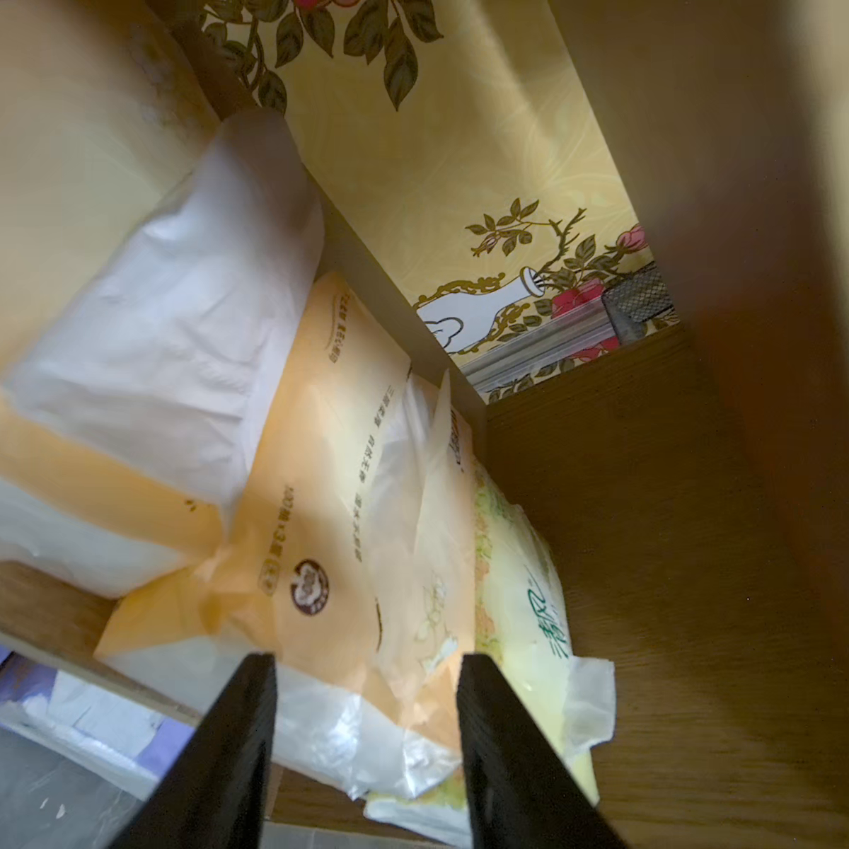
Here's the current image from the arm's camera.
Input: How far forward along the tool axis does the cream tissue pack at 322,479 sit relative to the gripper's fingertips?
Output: 3.9 cm
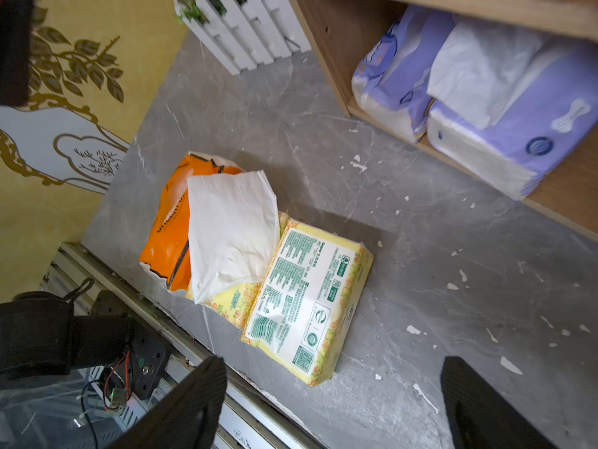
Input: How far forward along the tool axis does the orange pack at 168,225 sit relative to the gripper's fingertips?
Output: 20.0 cm
